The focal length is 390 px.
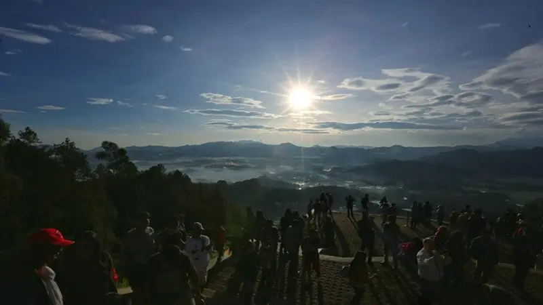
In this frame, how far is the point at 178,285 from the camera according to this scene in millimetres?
4301

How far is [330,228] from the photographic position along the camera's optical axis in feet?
45.3

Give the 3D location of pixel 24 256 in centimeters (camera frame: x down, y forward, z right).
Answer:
(86, 324, -203)

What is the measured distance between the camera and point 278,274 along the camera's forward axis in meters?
11.0

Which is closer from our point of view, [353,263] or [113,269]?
[113,269]

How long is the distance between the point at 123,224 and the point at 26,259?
32.4m

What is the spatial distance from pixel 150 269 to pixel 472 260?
11.7 meters

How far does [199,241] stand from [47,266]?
3291mm

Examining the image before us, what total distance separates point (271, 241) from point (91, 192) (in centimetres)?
2043

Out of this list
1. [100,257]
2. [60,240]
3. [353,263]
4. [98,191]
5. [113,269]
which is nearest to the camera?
[60,240]

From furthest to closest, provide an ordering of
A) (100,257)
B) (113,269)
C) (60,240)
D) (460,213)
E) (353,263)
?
(460,213)
(353,263)
(113,269)
(100,257)
(60,240)

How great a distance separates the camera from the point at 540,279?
35.2 feet

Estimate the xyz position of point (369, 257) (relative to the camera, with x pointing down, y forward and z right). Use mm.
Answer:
(3139, 11734, 2917)

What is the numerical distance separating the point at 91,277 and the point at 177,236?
1343 millimetres

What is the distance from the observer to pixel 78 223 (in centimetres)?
2542

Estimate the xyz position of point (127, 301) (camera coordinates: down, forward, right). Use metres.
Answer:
(1.46, 3.87, -1.41)

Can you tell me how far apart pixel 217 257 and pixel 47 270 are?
787 cm

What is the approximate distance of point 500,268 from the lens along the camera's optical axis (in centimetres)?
1180

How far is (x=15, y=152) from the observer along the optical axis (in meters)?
25.2

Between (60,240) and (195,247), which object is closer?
(60,240)

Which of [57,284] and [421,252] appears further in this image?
[421,252]

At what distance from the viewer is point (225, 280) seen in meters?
10.4

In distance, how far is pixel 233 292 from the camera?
9312 mm
